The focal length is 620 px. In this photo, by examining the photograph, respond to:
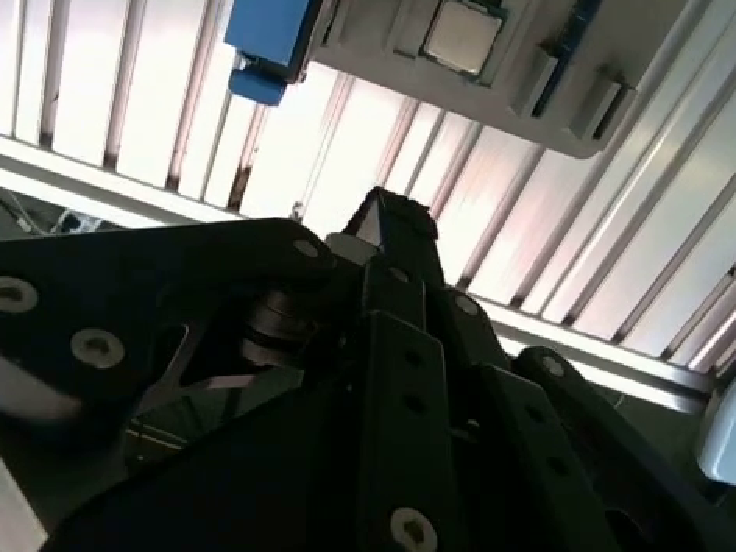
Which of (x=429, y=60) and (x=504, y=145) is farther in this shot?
(x=504, y=145)

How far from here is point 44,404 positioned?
6.6 cm

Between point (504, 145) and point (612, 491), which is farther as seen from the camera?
point (504, 145)

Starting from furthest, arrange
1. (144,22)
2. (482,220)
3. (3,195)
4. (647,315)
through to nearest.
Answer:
(3,195)
(647,315)
(482,220)
(144,22)

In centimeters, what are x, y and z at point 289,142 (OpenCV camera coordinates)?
(-4.7, -8.0, 36.9)

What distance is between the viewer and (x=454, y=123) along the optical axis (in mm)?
361

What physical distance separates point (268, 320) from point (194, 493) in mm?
45

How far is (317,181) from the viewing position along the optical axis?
38.3 cm

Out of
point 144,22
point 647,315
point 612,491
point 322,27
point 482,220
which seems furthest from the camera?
point 647,315

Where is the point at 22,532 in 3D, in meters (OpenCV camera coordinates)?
(-0.036, 0.027, 0.064)

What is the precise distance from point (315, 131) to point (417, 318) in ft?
0.892

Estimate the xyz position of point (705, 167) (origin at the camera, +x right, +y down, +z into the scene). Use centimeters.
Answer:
(20.1, -6.5, 37.0)

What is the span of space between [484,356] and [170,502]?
0.066 metres

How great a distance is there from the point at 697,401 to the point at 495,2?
0.331 metres

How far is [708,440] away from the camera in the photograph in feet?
1.446

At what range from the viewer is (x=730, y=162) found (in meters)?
0.369

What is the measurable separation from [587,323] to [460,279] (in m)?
0.096

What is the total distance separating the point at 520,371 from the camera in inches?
4.71

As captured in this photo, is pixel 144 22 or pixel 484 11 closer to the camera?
pixel 484 11

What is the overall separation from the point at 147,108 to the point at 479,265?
0.230 meters

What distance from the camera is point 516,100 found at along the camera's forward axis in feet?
1.108

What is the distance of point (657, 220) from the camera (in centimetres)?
39.0

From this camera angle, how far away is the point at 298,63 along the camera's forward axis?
0.622ft
